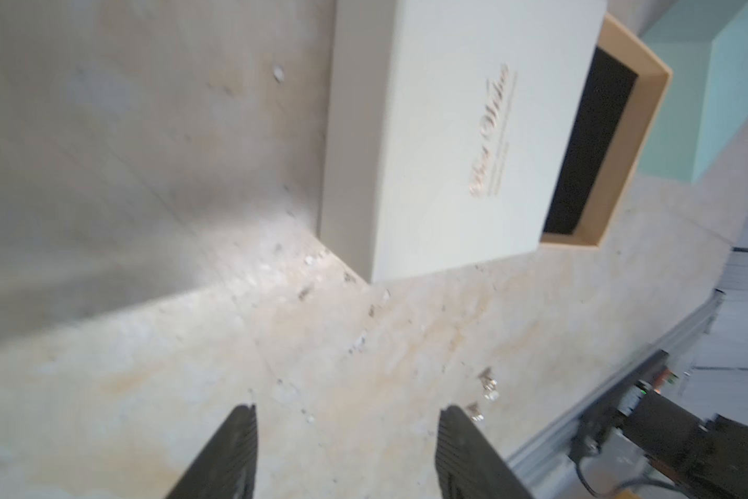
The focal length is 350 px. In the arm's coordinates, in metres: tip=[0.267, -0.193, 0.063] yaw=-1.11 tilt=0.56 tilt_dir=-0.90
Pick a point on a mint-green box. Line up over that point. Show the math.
Mint-green box: pixel (714, 36)
Spot straight below the gripper: (269, 314)
Offset right in the image ≈ 0.227 m
Offset up in the image ≈ 0.098 m
Image right, in the arm's axes = (cos(yaw), sin(yaw)) = (cos(-1.11), sin(-1.11)) = (0.445, -0.896)
Image up, in the arm's axes = (-sin(yaw), cos(yaw)) = (0.896, 0.445)
Move = offset right × image right + offset up × image up = 0.227 × (0.445, -0.896) + 0.098 × (0.896, 0.445) = (0.189, -0.160) m
Target = tip + move = (0.267, -0.193) + (0.189, -0.160) = (0.456, -0.353) m
Length of the move = √(0.189² + (-0.160)²) = 0.248 m
Lined up before the move (within 0.02 m)? 0.248 ≥ 0.02, so no
